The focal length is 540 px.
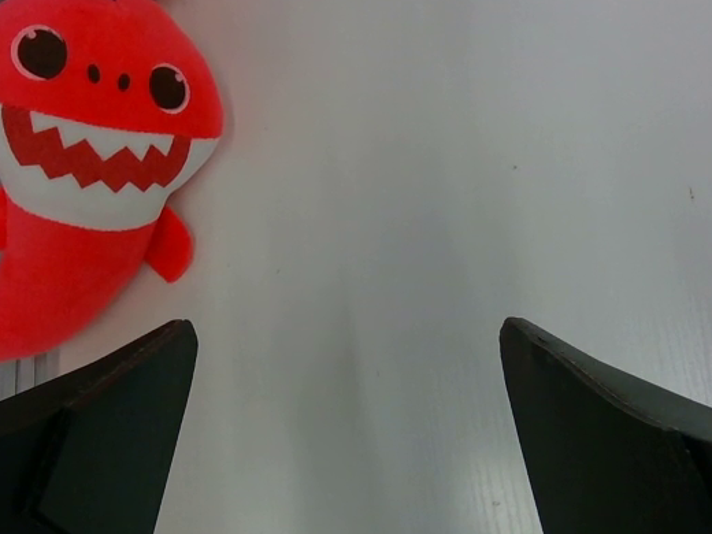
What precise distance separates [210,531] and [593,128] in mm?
285

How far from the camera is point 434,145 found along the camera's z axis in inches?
11.43

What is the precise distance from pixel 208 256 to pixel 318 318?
0.073 meters

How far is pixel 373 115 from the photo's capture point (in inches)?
11.81

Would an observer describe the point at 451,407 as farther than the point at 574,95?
No

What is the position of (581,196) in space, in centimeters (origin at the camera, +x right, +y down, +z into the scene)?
(11.4, -3.6, 27.2)

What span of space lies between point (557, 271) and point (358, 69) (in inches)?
6.22

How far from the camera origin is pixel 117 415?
0.100 m

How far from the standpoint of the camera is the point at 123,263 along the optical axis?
274mm

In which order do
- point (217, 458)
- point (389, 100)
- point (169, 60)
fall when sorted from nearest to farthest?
point (169, 60) → point (217, 458) → point (389, 100)

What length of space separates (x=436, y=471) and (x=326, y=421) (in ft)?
0.192

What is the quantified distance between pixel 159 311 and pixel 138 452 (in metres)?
0.198

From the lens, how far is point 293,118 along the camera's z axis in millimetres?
308

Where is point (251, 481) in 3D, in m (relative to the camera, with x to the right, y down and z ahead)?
(-0.053, 0.109, 0.270)

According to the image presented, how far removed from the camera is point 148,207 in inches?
10.44

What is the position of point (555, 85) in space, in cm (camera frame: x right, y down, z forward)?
(10.6, -9.7, 28.6)

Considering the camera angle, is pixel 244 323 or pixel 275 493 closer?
pixel 275 493

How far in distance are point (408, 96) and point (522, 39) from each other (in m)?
0.070

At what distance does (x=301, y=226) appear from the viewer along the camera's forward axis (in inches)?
11.54

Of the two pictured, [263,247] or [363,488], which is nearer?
[363,488]

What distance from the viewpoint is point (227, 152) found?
0.310 meters

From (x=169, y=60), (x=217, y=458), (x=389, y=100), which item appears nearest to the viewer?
(x=169, y=60)

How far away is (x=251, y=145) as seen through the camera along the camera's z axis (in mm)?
308
